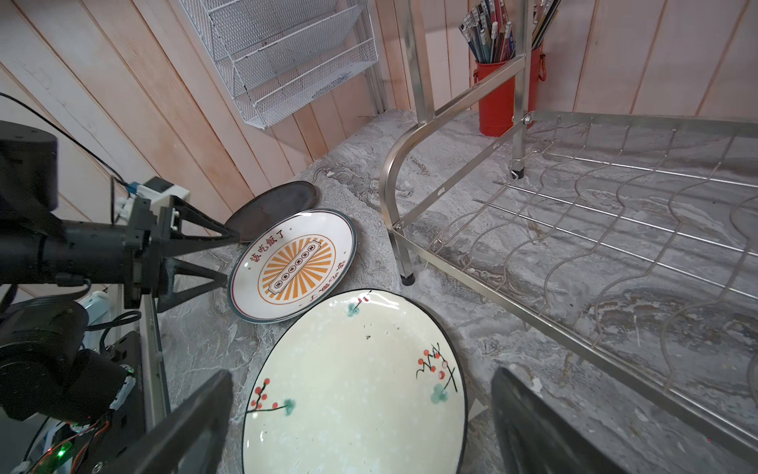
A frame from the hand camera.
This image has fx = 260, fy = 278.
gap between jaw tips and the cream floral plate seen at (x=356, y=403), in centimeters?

16.6

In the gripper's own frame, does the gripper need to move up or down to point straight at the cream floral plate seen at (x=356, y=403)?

down

